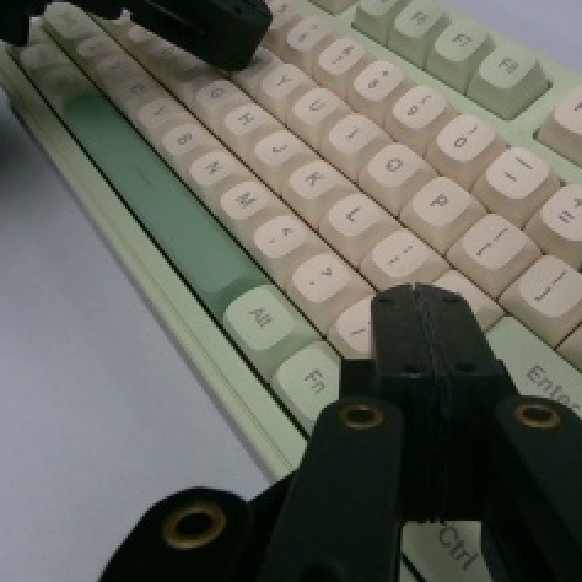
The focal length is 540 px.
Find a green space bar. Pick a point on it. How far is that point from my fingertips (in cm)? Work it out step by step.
Where the fingertips would meet: at (409, 325), depth ≈ 11.2 cm
Green space bar: at (207, 256), depth ≈ 15.1 cm
Ahead = object depth - fingertip depth = 15.1 - 11.2 = 3.9 cm
Right of the fingertips ≈ -5.4 cm
Down from the fingertips ≈ -1.7 cm
Distance = sqrt(ahead^2 + right^2 + down^2) = sqrt(3.9^2 + (-5.4)^2 + (-1.7)^2) = 6.9 cm
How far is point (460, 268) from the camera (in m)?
0.14
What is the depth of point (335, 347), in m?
0.13
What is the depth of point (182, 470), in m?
0.15
